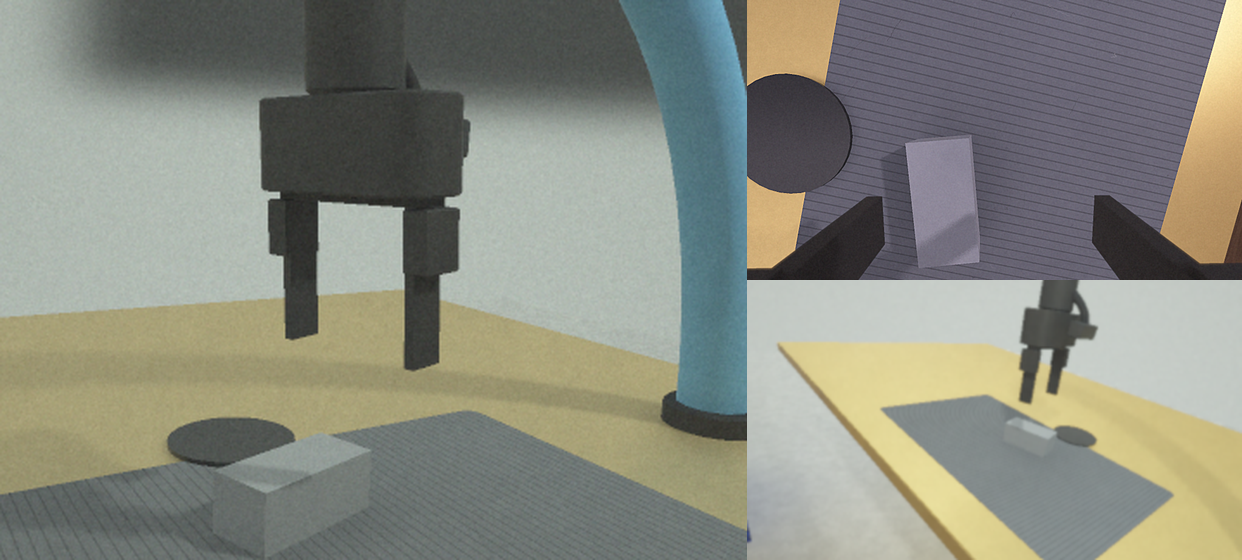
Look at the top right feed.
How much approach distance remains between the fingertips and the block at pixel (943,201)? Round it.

7 cm from the fingertips.

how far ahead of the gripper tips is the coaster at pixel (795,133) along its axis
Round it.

About 11 cm.

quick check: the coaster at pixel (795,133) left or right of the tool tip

I'm going with left.

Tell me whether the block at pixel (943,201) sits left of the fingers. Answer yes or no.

Yes

